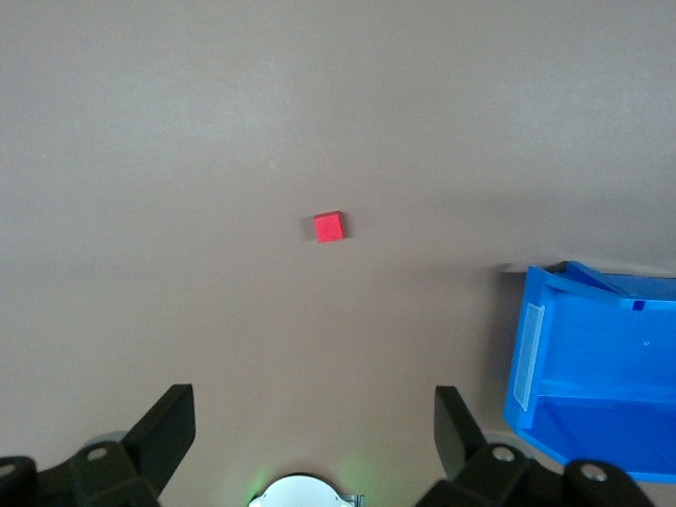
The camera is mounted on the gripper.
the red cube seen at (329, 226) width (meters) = 0.039
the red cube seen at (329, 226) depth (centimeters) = 55.7
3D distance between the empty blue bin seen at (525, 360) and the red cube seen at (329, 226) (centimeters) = 32.6
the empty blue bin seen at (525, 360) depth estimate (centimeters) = 55.8
